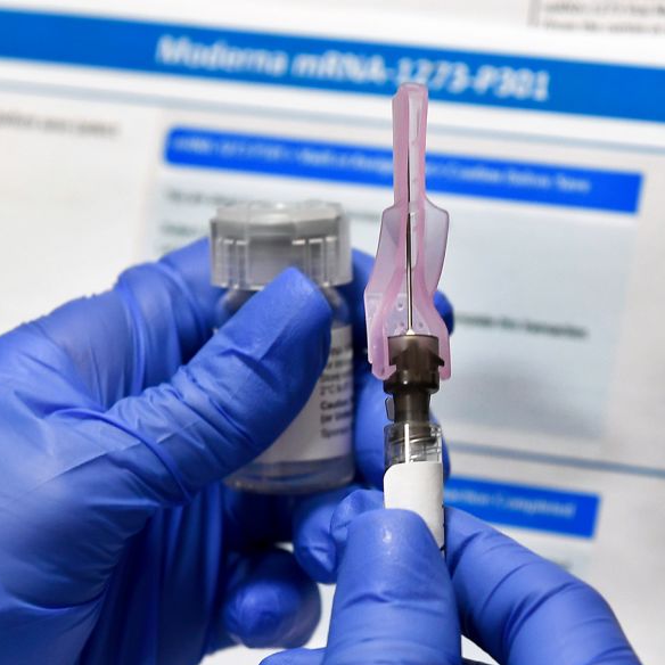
<question>Who's closer to the camera, the surface at 601,212 or the vaccine vial at 331,269?</question>
<answer>the vaccine vial at 331,269</answer>
<question>the depth at the needle at 409,244?</question>
<answer>0.256 m</answer>
<question>What is the depth value of the gray vial cap at 280,244?</question>
<answer>0.273 m</answer>
<question>Estimate the distance that separates the vaccine vial at 331,269 and the gray vial cap at 280,244.</question>
<answer>0.011 m</answer>
<question>camera to the surface at 46,407 longer than camera to the surface at 552,203? Yes or no?</question>
<answer>no</answer>
<question>From where this photo was taken, how far away is the surface at 237,270?</question>
<answer>0.278 m</answer>
